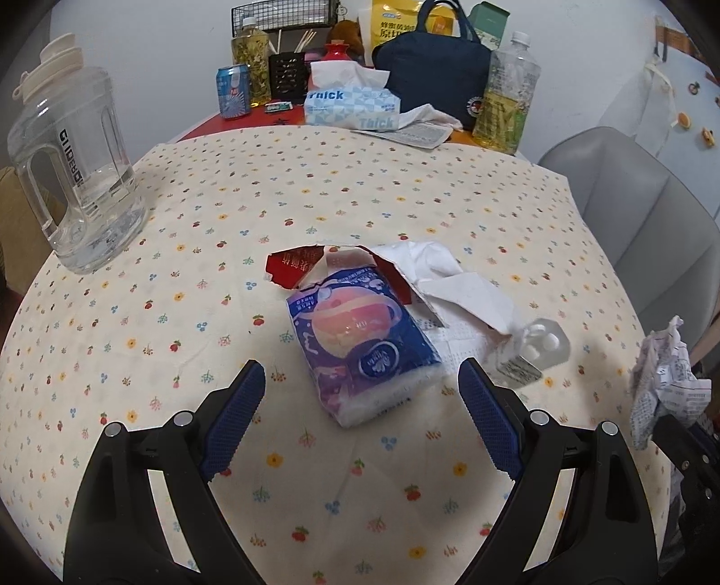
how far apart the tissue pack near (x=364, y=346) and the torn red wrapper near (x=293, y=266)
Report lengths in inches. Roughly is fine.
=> Looks like 2 in.
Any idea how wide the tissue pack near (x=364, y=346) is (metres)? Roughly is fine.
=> I'd say 0.05 m.
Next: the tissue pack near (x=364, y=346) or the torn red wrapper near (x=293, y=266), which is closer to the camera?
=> The tissue pack is closer.
